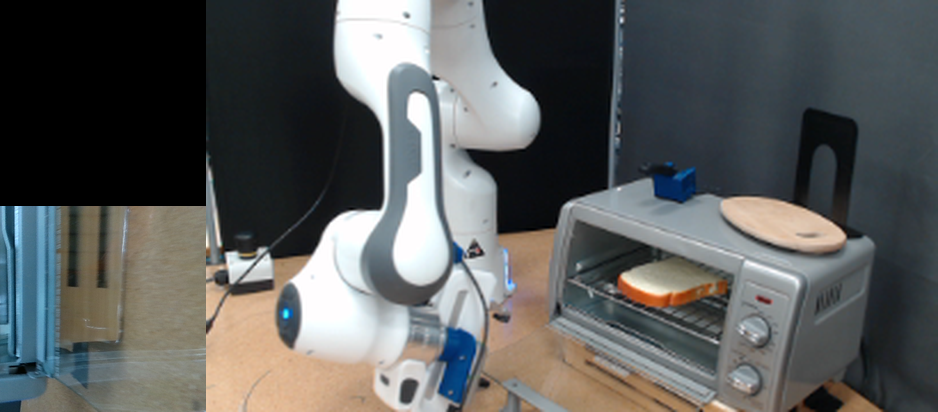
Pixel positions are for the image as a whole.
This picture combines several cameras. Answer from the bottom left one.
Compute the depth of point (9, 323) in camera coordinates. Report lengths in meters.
0.198

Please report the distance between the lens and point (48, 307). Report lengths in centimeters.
17.9

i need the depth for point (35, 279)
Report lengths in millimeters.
189

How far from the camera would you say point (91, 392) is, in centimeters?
28.4

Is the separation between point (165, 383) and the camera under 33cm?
yes

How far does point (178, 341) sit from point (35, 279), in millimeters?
107

